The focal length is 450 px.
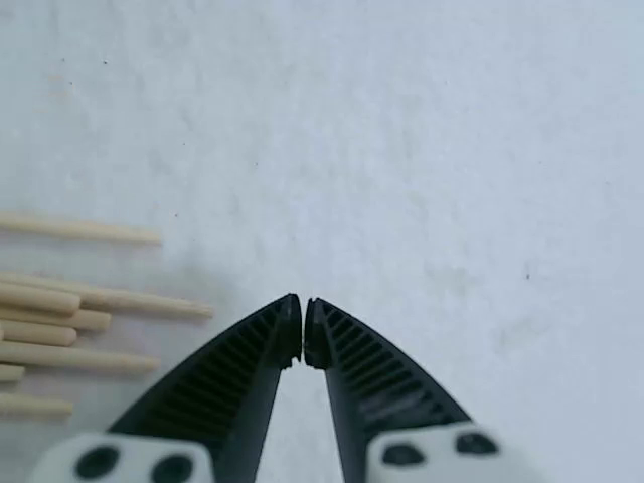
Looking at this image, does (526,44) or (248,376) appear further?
(526,44)

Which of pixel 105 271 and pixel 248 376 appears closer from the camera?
pixel 248 376

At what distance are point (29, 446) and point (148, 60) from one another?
0.417 ft

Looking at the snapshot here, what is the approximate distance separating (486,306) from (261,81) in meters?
0.127

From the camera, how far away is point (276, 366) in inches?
4.53

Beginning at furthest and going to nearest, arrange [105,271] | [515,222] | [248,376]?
1. [515,222]
2. [105,271]
3. [248,376]

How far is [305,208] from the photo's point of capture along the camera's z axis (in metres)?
0.169

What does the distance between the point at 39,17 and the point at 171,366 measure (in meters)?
0.124

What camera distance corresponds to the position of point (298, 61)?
7.12 inches

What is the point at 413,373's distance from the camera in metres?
0.100

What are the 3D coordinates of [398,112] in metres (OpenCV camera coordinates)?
(0.029, -0.055, 0.192)

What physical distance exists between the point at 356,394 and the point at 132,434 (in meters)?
0.043

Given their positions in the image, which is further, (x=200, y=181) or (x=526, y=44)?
(x=526, y=44)

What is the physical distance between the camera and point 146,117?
156 mm

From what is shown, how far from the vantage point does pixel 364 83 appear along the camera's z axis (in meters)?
0.189

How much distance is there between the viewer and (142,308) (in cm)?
14.3

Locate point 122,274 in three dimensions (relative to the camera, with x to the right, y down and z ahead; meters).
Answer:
(-0.066, 0.010, 0.143)

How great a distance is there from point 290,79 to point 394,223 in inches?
2.75

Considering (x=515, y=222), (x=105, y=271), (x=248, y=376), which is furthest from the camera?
(x=515, y=222)

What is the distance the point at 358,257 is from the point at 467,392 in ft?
0.221

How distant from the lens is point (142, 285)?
14.4 centimetres

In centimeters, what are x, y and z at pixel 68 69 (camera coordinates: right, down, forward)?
(-8.7, -5.7, 15.1)

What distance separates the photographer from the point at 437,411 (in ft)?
0.296
